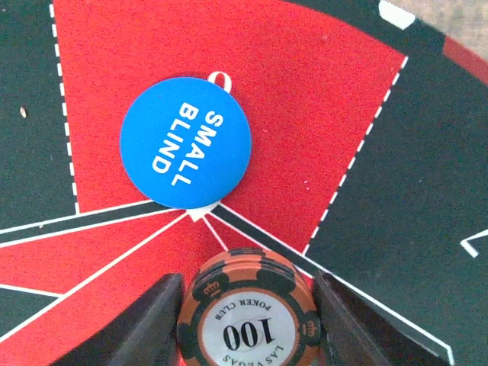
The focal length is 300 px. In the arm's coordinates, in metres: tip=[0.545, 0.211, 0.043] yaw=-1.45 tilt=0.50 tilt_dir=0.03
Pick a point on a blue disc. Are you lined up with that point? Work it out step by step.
Blue disc: at (185, 135)
Spot straight below the gripper: (247, 290)
Gap right in the picture ~ -0.023 m
Gap up in the picture ~ 0.053 m
Picture right, in the arm's axes = (cos(yaw), sin(yaw)) = (cos(-1.45), sin(-1.45)) = (0.121, -0.993)
Picture up, in the arm's axes = (-sin(yaw), cos(yaw)) = (0.993, 0.121)
Move = gap right * picture right + gap up * picture up = -0.023 * (0.121, -0.993) + 0.053 * (0.993, 0.121) = (0.050, 0.029) m
Target = tip + move = (0.545, 0.211) + (0.050, 0.029) = (0.595, 0.240) m
Distance to move = sqrt(0.050**2 + 0.029**2) = 0.058 m
Lined up (within 0.02 m)? 0.058 >= 0.02, so no
